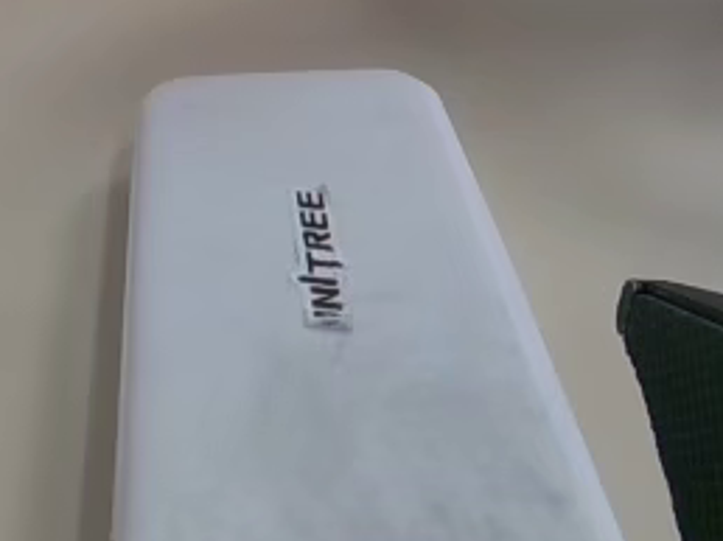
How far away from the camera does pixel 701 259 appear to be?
0.845ft

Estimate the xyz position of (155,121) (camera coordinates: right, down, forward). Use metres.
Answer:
(-0.045, -0.033, 0.239)

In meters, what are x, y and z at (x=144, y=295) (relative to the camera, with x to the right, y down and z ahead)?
(-0.038, 0.004, 0.193)

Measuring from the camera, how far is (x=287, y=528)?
0.507 ft

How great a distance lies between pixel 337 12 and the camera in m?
0.358

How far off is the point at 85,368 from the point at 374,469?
0.079 metres

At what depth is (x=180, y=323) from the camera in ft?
0.612

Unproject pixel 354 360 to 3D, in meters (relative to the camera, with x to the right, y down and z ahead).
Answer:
(-0.002, 0.015, 0.183)

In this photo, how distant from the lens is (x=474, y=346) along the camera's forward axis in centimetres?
18.8

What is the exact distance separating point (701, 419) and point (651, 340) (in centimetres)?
1.1

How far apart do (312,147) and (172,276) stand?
0.051 metres

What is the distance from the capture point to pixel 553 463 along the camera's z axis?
168 millimetres

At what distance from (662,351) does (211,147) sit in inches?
5.68

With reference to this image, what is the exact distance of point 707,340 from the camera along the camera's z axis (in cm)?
9.5

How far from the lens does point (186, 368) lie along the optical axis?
178 mm

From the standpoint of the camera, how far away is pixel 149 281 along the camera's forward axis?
0.641ft
